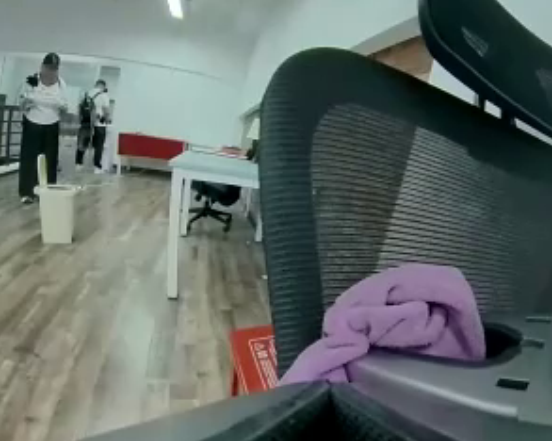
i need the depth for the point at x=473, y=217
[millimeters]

198 millimeters, roughly.

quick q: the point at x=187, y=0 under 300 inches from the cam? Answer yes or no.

yes

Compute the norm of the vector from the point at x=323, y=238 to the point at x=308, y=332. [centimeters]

I'd say 5.7 centimeters.

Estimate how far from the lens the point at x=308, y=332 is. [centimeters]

It's 15.8 centimeters away.

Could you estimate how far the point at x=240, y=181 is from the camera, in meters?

Somewhere near 1.463 meters.

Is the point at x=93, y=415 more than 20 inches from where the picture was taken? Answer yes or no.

yes

